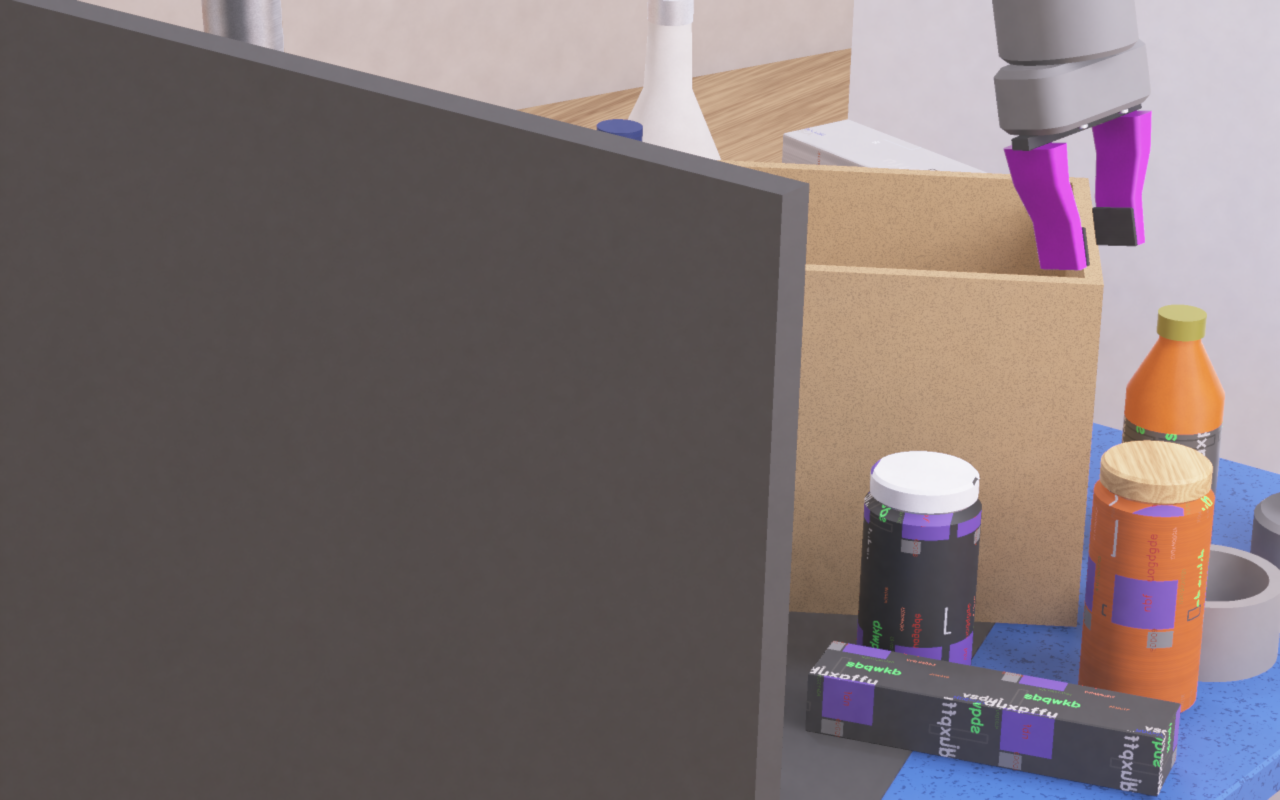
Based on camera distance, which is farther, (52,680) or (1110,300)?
(1110,300)

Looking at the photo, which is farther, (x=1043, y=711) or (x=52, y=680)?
(x=1043, y=711)

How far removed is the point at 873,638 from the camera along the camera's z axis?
2182 mm

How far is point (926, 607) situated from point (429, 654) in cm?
49.9

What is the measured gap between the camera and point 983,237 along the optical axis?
2403 millimetres

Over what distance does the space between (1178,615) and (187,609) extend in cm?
61.7

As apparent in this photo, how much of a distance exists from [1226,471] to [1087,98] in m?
0.800

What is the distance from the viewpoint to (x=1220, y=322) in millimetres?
2653

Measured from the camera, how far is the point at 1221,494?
249.4cm

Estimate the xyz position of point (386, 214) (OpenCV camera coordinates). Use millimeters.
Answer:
(-112, -82, 1673)

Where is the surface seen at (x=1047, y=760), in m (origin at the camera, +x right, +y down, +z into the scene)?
(0.226, 0.200, 2.102)

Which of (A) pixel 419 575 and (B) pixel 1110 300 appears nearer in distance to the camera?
(A) pixel 419 575

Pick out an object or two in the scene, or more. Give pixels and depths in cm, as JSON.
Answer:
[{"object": "jar", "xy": [1147, 571], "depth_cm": 213.6}]

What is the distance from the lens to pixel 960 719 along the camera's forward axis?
2.112 metres

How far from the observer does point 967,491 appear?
214.9 cm

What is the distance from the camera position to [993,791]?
2.092 meters

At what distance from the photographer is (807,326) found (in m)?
2.231

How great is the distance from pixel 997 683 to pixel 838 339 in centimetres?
23.6
